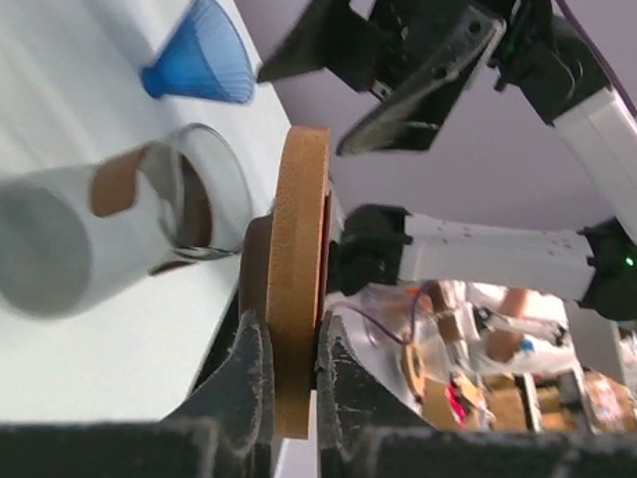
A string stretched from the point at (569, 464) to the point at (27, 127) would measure 0.382m.
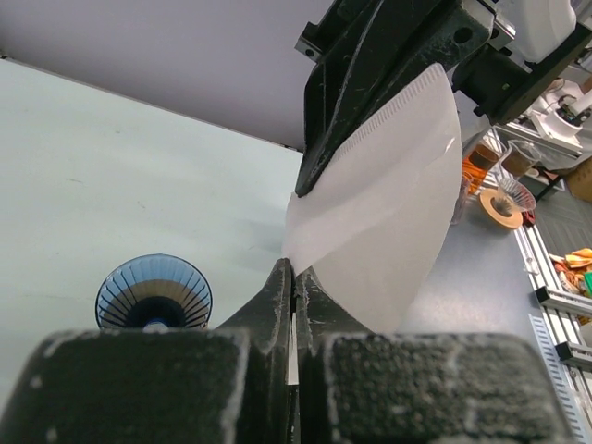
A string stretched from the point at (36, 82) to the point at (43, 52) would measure 0.112m.
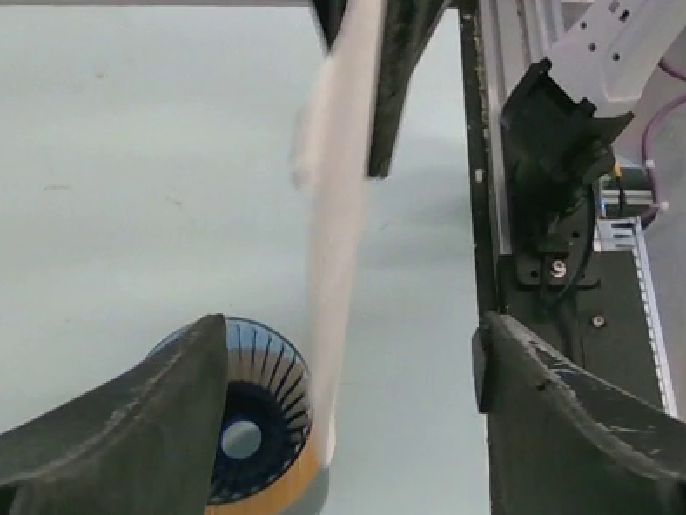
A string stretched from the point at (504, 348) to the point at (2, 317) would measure 0.559m.
